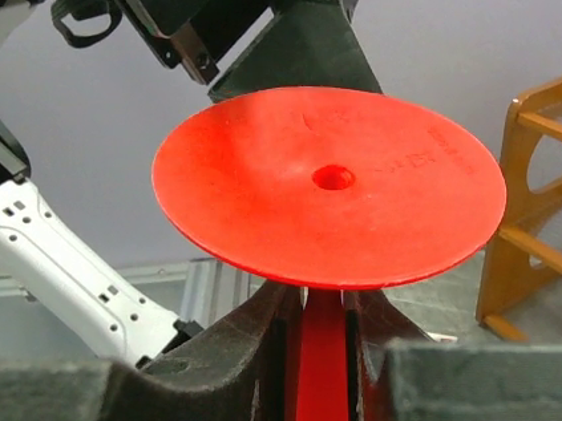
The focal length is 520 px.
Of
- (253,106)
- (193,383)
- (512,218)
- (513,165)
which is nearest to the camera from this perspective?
(193,383)

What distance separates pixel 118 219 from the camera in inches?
30.06

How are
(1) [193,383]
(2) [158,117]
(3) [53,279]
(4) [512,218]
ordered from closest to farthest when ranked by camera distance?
(1) [193,383], (3) [53,279], (4) [512,218], (2) [158,117]

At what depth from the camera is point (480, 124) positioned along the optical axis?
0.66m

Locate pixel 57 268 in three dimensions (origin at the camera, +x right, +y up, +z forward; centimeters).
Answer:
(-18.2, -4.8, 45.5)

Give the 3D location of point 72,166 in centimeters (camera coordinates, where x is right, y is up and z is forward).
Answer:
(-26.8, 5.7, 71.5)

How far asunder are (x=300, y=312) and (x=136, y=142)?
61.0 centimetres

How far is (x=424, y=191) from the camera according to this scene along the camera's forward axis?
0.11m

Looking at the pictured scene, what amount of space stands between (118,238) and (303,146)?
70.3 centimetres

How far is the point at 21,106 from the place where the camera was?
669 millimetres

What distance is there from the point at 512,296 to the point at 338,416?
1.977 ft

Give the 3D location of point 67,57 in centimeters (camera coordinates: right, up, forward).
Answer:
(-24.3, 17.6, 63.0)

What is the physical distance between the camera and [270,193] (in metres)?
0.11

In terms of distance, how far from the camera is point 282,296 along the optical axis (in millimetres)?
113

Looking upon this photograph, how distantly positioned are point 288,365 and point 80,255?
405 mm

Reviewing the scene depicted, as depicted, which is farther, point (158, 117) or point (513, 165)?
point (158, 117)

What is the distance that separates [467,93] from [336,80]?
52.0 centimetres

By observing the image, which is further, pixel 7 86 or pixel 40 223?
pixel 7 86

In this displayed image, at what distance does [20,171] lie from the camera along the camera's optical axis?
46.9 centimetres

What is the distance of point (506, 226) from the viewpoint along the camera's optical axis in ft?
1.77

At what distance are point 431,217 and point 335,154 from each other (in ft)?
0.10

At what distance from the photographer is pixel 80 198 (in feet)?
2.44
